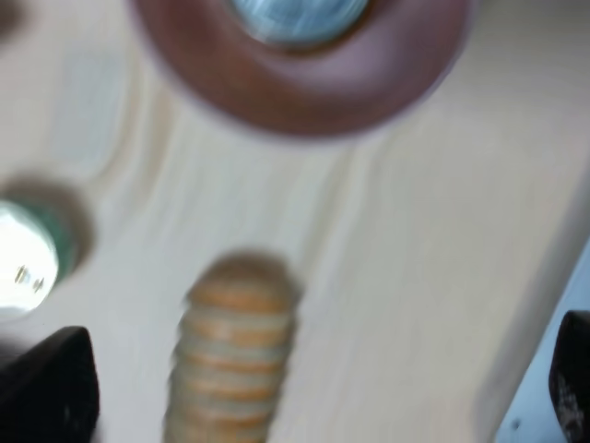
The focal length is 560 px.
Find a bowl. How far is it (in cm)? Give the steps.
Pixel: (304, 92)
Edges: (171, 68), (444, 68)
Size in the image = 444 − 171 = 273 px
True size ≈ 13.6 cm
Depth = focal length × true size ÷ size in the image = 560 × 13.6 ÷ 273 = 27.9 cm
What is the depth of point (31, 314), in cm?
34.0
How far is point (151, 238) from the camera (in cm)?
32.8
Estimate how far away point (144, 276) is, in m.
0.33
